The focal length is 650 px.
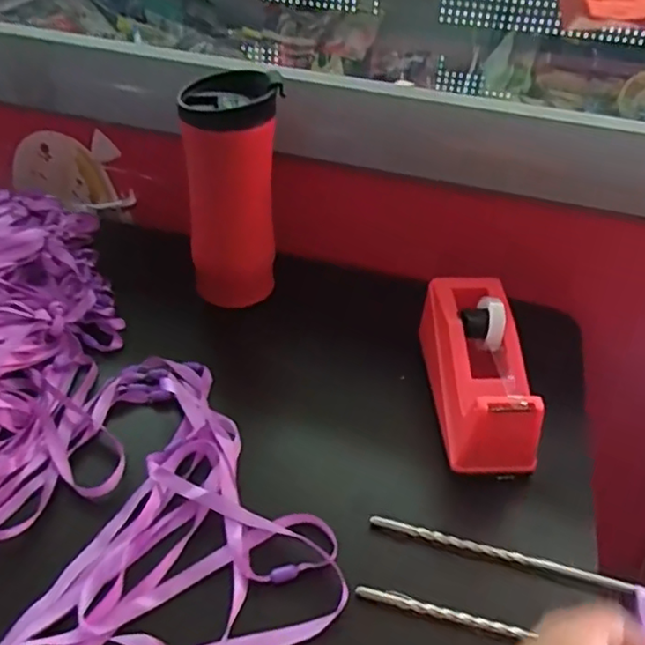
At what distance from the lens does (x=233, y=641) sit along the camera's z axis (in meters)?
0.36

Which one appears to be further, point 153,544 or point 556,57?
point 556,57

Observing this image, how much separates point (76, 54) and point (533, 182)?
1.648 feet

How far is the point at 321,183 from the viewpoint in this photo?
687mm

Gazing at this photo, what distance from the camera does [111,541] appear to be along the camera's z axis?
40.6 centimetres

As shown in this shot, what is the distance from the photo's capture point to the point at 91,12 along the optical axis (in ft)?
4.30

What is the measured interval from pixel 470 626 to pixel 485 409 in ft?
0.43

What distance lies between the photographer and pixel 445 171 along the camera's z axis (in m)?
0.73

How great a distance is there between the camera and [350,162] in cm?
69.1

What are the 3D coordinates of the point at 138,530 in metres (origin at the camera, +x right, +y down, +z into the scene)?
(-0.117, 0.132, 0.410)

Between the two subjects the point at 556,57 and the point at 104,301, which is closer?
the point at 104,301

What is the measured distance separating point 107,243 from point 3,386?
20.2 centimetres

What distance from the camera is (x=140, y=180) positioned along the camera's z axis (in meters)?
0.70

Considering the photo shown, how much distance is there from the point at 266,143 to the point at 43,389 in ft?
0.85

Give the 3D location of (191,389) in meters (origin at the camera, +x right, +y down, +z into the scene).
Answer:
(-0.101, 0.052, 0.501)

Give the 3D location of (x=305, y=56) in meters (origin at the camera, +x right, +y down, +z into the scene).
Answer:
(-0.027, -0.425, 1.039)

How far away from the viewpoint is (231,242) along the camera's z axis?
0.56 meters

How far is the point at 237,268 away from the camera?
0.57 meters

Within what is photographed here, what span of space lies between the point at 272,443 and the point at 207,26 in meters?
0.92

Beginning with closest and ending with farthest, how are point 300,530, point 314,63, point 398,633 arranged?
point 398,633, point 300,530, point 314,63

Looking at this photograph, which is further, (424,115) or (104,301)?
(424,115)

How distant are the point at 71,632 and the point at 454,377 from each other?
0.29 meters

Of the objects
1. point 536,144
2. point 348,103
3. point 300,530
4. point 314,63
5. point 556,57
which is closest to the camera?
point 300,530
